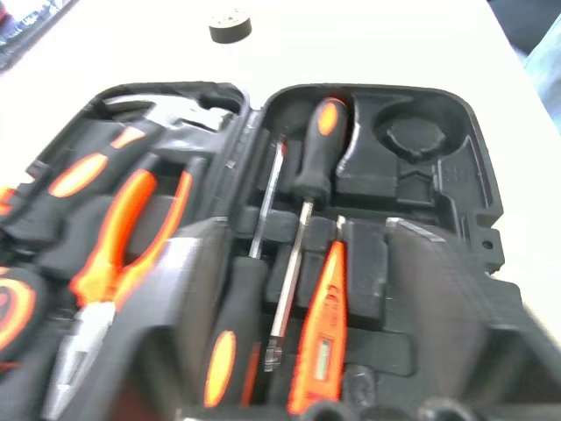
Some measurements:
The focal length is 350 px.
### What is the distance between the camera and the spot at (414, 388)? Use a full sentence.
The spot at (414, 388) sits 14.5 cm from the camera.

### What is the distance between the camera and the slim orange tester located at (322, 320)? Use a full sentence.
The slim orange tester located at (322, 320) sits 15.1 cm from the camera.

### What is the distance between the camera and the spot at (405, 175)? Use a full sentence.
The spot at (405, 175) sits 20.6 cm from the camera.

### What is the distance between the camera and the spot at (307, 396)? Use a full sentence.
The spot at (307, 396) sits 13.4 cm from the camera.

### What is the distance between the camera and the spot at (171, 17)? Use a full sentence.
The spot at (171, 17) sits 41.0 cm from the camera.

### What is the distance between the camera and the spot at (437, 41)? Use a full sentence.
The spot at (437, 41) sits 31.5 cm from the camera.

